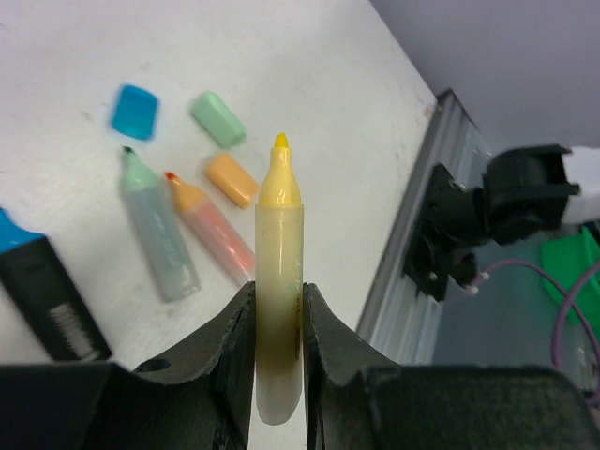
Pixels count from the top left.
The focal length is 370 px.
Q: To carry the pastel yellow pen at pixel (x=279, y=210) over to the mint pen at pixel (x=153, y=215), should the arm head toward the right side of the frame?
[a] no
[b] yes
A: [a] no
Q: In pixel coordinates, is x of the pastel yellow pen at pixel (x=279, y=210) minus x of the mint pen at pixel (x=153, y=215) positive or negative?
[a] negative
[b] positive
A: [b] positive
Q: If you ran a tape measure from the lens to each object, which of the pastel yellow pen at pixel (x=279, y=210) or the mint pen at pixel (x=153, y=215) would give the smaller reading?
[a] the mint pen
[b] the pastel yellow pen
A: [b] the pastel yellow pen
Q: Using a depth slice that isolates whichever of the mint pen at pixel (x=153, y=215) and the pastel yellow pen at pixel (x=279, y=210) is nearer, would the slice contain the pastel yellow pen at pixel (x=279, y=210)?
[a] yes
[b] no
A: [a] yes
